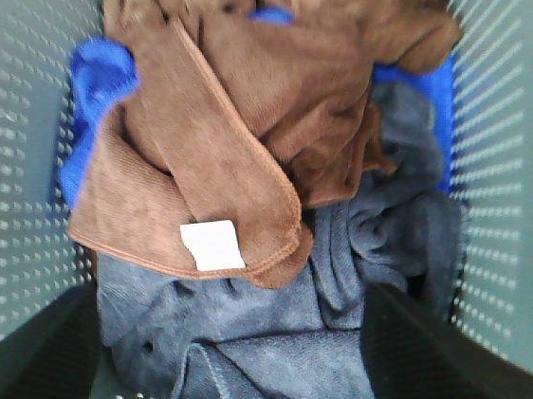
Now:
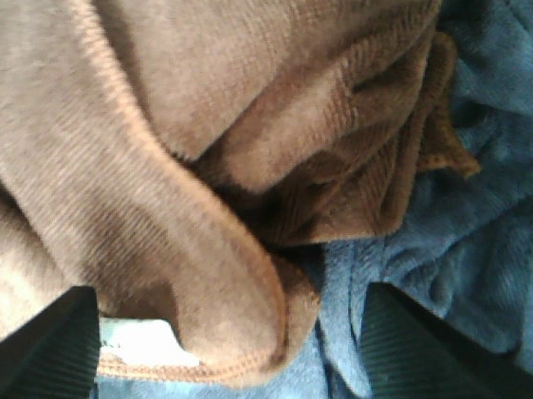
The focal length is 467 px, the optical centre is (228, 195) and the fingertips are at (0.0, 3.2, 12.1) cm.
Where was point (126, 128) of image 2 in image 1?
[229, 118]
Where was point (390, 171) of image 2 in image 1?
[349, 164]
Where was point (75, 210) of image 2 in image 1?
[196, 161]
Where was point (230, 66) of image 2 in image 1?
[276, 98]
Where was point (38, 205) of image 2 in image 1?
[177, 158]
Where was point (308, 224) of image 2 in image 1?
[307, 191]
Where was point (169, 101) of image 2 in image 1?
[249, 109]
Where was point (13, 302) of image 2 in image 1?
[144, 222]
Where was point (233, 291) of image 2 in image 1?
[271, 209]
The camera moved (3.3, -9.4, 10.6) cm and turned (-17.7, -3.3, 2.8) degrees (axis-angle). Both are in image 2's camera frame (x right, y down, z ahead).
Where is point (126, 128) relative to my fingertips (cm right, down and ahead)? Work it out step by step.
Same point in image 1: (229, 118)
Lens distortion: small
Corrected for the turn = (229, 118) rotated by (17.7, 3.3, -2.8) degrees = (250, -45)
Disparity in y = -45 - 128 = -173 px
Pixels from centre = -45 - 195 = -240 px
Depth = (focal length * move down - pixels from centre * move ahead) / disparity = (467 * (-9.4) - (-240) * 10.6) / (-173) = (-4389.8 - (-2544)) / (-173) = -1845.8 / (-173) = 10.7 cm
Right of the camera = (x - centre x) * depth / focal length = (126 - 228) * 10.7 / 467 = -2.3 cm
Down from the camera = (y - centre y) * depth / focal length = (128 - 195) * 10.7 / 467 = -1.5 cm
From the fingertips = (right, down, depth) - fingertips = (-2.3, -1.5, 10.7) - (0.0, 3.2, 12.1) = (-2.3, -4.7, -1.4) cm
Is that point where the fingertips would close? no
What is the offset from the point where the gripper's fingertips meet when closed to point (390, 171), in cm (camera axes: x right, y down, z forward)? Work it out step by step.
Same point in image 1: (349, 164)
Lens distortion: small
Corrected for the turn = (349, 164) rotated by (17.7, 3.3, -2.8) degrees = (383, 2)
Disparity in y = 2 - 171 = -169 px
Pixels from centre = 2 - 195 = -193 px
Depth = (focal length * move down - pixels from centre * move ahead) / disparity = (467 * (-9.4) - (-193) * 10.6) / (-169) = (-4389.8 - (-2045.8)) / (-169) = -2344 / (-169) = 13.9 cm
Right of the camera = (x - centre x) * depth / focal length = (390 - 228) * 13.9 / 467 = 4.8 cm
Down from the camera = (y - centre y) * depth / focal length = (171 - 195) * 13.9 / 467 = -0.7 cm
From the fingertips = (right, down, depth) - fingertips = (4.8, -0.7, 13.9) - (0.0, 3.2, 12.1) = (4.8, -3.9, 1.8) cm
Is that point where the fingertips would close? no
